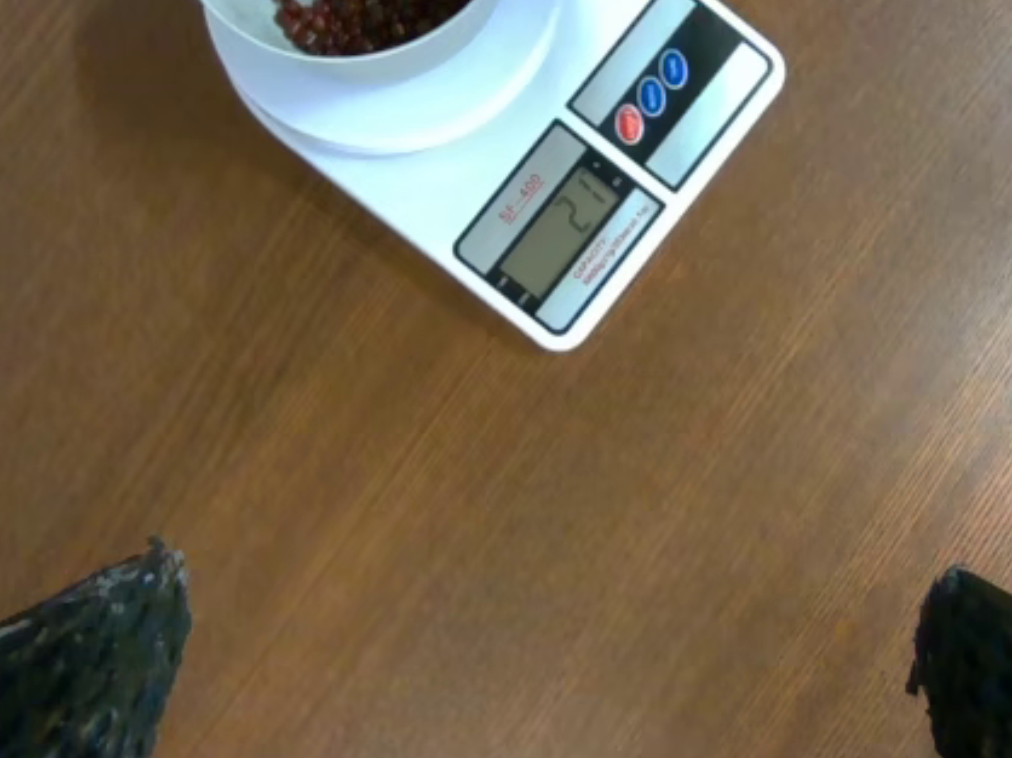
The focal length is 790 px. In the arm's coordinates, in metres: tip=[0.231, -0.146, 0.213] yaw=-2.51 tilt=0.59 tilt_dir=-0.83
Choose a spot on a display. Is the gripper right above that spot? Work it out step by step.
Display: pixel (567, 226)
Spot straight below the gripper: (600, 484)
Offset right in the image ≈ -0.014 m
Offset up in the image ≈ 0.102 m
Image right, in the arm's axes = (cos(yaw), sin(yaw)) = (cos(-2.51), sin(-2.51)) = (-0.807, -0.590)
Image up, in the arm's axes = (-sin(yaw), cos(yaw)) = (0.590, -0.807)
Move = offset right · image right + offset up · image up = -0.014 · (-0.807, -0.590) + 0.102 · (0.590, -0.807) = (0.071, -0.074) m
New position = tip + move = (0.231, -0.146) + (0.071, -0.074) = (0.302, -0.220) m
Length of the move = √(0.071² + (-0.074)²) = 0.103 m
Lined up (within 0.02 m)? 0.103 ≥ 0.02, so no
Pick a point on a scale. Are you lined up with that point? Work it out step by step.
Scale: pixel (533, 156)
Spot straight below the gripper: (600, 484)
Offset right in the image ≈ -0.027 m
Offset up in the image ≈ 0.129 m
Image right, in the arm's axes = (cos(yaw), sin(yaw)) = (cos(-2.51), sin(-2.51)) = (-0.807, -0.590)
Image up, in the arm's axes = (-sin(yaw), cos(yaw)) = (0.590, -0.807)
Move = offset right · image right + offset up · image up = -0.027 · (-0.807, -0.590) + 0.129 · (0.590, -0.807) = (0.098, -0.088) m
New position = tip + move = (0.231, -0.146) + (0.098, -0.088) = (0.329, -0.234) m
Length of the move = √(0.098² + (-0.088)²) = 0.132 m
Lined up (within 0.02 m)? 0.132 ≥ 0.02, so no
